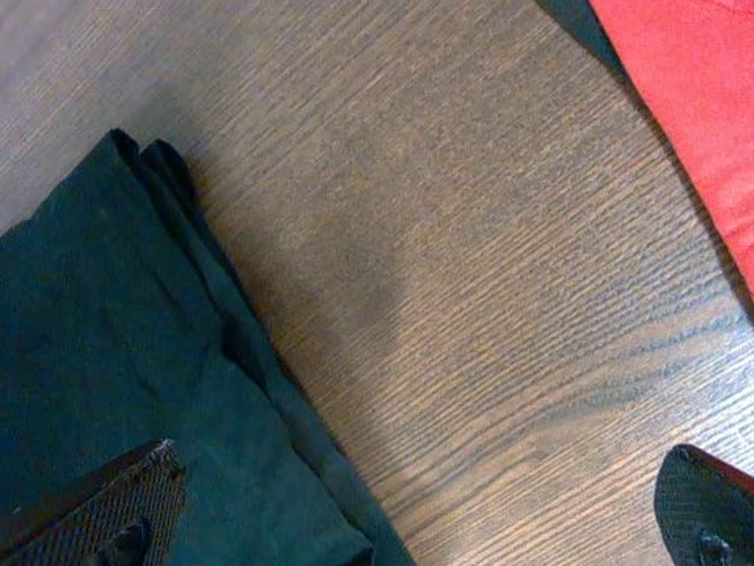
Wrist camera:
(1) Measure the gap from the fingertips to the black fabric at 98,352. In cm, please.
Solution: 23.8
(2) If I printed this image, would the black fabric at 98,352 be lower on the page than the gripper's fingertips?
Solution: no
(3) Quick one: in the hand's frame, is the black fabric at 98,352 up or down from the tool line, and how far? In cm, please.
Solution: 7.2 down
